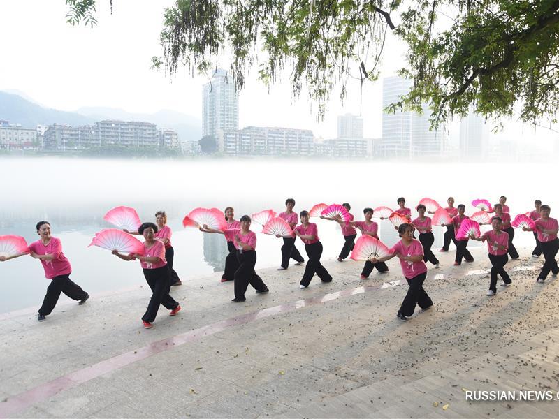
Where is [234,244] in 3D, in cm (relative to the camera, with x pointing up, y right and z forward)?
(-65, -83, 803)

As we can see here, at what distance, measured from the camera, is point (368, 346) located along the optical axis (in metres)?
5.17

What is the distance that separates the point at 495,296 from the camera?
23.7 ft

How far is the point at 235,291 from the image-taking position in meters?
7.19

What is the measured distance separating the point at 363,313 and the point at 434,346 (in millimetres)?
1482

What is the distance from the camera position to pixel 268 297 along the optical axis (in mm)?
7430

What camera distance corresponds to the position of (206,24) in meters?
7.50

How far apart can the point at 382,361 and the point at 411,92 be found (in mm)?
4578

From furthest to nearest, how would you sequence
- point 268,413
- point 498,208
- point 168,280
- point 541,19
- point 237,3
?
point 498,208 > point 237,3 > point 168,280 > point 541,19 > point 268,413

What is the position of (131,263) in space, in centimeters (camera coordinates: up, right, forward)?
(-231, -632, 1865)

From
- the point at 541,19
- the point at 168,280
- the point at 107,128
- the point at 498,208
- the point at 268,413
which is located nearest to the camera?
the point at 268,413

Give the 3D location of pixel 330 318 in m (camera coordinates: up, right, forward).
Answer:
(-1.55, 0.72, 6.23)

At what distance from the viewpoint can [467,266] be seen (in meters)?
10.1

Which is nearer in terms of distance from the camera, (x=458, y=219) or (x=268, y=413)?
(x=268, y=413)

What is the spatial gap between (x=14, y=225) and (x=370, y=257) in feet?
125

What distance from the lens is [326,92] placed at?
27.2ft

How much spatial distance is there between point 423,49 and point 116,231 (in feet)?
18.9

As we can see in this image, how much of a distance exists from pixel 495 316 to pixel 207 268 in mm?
12832

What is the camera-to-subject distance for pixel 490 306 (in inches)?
261

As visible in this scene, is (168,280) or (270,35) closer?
(168,280)

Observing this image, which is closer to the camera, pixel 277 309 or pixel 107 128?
pixel 277 309

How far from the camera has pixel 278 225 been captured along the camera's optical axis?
26.8 ft

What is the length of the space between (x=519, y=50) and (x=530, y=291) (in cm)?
424
